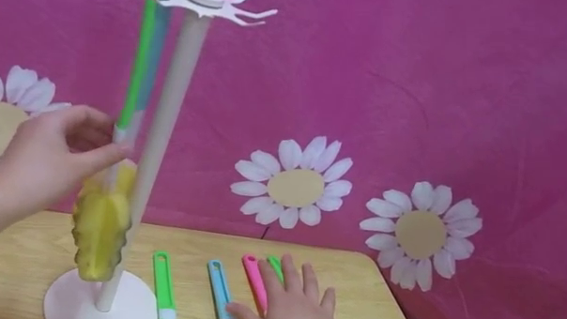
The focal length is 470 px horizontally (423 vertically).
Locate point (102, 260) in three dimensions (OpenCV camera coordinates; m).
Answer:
(-0.154, 0.096, 0.379)

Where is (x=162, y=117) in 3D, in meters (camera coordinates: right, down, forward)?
(-0.095, -0.038, 0.369)

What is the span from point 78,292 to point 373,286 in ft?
1.486

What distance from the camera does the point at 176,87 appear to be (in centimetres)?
35.5

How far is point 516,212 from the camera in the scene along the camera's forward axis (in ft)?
2.070

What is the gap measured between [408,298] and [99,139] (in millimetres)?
553

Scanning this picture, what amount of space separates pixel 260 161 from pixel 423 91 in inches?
8.41

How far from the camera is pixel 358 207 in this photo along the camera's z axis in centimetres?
75.7

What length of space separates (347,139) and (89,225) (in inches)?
15.61

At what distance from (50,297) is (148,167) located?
0.251 metres

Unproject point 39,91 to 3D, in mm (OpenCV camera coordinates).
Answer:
(-273, -89, 500)

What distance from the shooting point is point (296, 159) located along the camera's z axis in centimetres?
64.2

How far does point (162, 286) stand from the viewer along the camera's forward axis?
58.0cm

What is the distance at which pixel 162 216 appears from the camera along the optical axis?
685 mm

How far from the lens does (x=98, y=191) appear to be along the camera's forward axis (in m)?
0.370

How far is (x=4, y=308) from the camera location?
1.501ft

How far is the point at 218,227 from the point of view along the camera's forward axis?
0.711 meters
